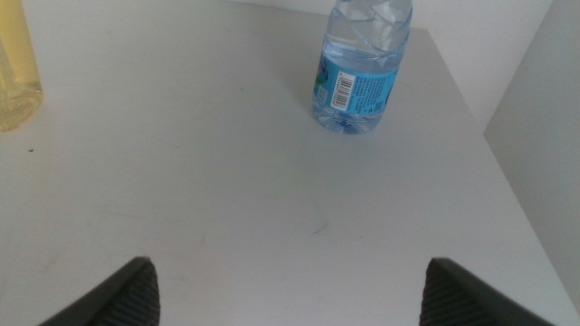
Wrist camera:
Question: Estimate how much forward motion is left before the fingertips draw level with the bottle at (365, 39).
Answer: 9.8 inches

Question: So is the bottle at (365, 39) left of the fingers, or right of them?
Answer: Right

